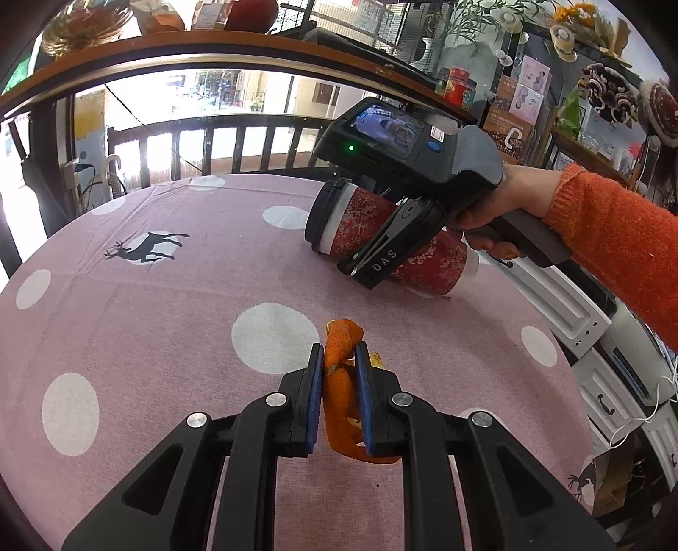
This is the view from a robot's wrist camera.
- Based on this photo, what's the distance between the spot at (371, 372) and the spot at (309, 416)?
A. 17 millimeters B. 31 millimeters C. 57 millimeters D. 102 millimeters
- B
- ok so the spot at (367, 86) and the spot at (448, 312), which one is further away from the camera in this shot
A. the spot at (367, 86) B. the spot at (448, 312)
- A
- I want to know how far the spot at (371, 372) is from the camera.
A. 50 millimeters B. 97 millimeters
- B
- Taking depth into account, what's the distance between the spot at (448, 312) and the spot at (360, 94)?
A. 1381 millimeters B. 681 millimeters
- A
- What distance separates the spot at (282, 341) from the spot at (462, 246)?
A. 202 millimeters B. 135 millimeters
- A
